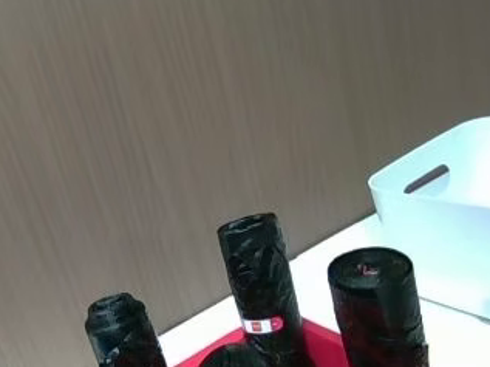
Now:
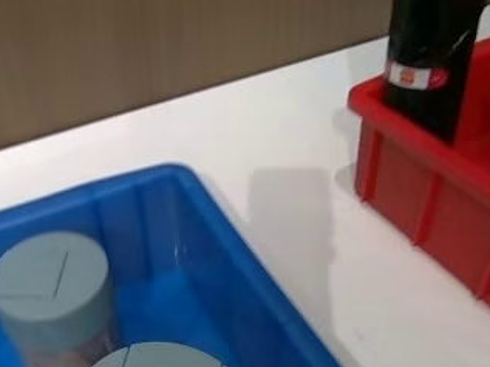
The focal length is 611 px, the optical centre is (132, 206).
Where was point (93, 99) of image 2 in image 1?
out of view
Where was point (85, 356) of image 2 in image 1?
out of view
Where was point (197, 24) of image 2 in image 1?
[17, 353]
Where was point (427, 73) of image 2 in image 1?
out of view
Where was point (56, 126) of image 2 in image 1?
out of view
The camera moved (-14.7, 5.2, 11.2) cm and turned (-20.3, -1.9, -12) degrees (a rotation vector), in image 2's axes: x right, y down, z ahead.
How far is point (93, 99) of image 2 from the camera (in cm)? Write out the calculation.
Match in image 1: out of view, so can't triangulate
Depth by eye ≈ 49.3 cm
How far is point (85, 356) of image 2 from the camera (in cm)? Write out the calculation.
Match in image 1: out of view, so can't triangulate
Depth by eye ≈ 24.6 cm
